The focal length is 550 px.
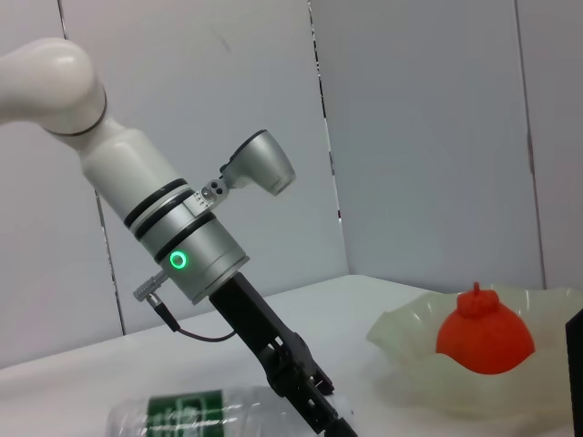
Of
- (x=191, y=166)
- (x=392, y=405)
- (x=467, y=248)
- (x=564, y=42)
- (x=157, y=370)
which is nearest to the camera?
(x=392, y=405)

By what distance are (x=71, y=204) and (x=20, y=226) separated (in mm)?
73

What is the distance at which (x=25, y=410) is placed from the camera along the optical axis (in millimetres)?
597

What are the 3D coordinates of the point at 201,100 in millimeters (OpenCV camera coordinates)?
(-151, -188, 869)

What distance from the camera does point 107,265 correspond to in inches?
32.69

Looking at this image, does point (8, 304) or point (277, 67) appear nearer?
point (8, 304)

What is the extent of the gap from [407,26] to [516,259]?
347mm

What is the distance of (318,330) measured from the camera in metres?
0.713

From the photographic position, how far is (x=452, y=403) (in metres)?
0.448

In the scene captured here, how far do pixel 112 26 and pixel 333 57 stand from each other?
349mm

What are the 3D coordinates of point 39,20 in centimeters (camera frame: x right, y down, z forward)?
(-35.4, -27.4, 76.5)

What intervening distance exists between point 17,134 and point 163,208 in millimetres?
474

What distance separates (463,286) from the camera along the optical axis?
2.512 feet

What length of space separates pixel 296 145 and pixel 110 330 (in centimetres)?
42.2

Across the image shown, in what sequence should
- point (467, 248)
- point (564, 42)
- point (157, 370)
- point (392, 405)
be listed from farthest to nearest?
point (467, 248)
point (157, 370)
point (564, 42)
point (392, 405)

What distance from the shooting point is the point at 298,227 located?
37.79 inches

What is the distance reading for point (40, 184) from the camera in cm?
78.6

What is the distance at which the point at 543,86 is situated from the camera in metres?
0.603

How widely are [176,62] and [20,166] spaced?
27.0cm

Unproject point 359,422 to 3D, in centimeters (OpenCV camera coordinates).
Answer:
(5.1, 16.7, 45.7)

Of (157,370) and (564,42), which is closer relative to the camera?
(564,42)

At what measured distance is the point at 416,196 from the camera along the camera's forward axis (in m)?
0.813
